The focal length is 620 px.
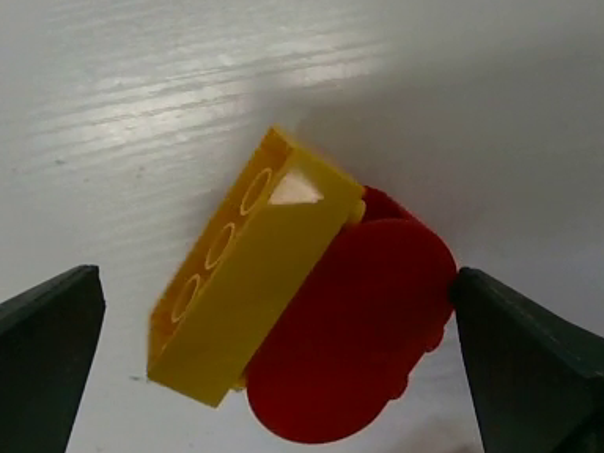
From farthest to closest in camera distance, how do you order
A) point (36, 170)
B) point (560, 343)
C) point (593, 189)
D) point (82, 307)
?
point (36, 170) > point (593, 189) > point (82, 307) > point (560, 343)

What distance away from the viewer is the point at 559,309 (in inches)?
7.02

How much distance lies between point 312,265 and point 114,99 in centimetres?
8.3

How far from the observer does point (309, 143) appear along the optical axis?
0.575 ft

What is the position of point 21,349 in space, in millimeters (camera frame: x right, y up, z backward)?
(-49, -22, -108)

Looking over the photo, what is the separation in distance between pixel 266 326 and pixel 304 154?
0.043m

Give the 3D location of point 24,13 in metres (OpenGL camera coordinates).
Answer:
(-0.081, 0.062, -0.176)

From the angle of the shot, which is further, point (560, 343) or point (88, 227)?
point (88, 227)

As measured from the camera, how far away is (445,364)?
0.618 ft

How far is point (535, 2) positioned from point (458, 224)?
62 mm

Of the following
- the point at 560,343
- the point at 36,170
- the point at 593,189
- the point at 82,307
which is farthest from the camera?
the point at 36,170

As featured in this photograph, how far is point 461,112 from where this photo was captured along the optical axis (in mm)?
166

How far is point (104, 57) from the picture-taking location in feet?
0.580

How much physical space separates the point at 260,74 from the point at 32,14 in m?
0.070

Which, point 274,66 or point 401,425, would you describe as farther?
point 401,425

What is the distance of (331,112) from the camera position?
0.563ft

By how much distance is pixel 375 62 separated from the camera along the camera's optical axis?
0.544 feet

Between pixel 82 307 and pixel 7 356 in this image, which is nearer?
pixel 7 356

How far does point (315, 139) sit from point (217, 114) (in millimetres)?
29

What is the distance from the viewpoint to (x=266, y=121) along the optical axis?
0.175m

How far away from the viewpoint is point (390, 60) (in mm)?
165

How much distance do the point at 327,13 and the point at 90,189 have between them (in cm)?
8.9

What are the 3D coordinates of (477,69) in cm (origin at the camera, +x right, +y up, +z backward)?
(4.7, 4.2, -16.2)
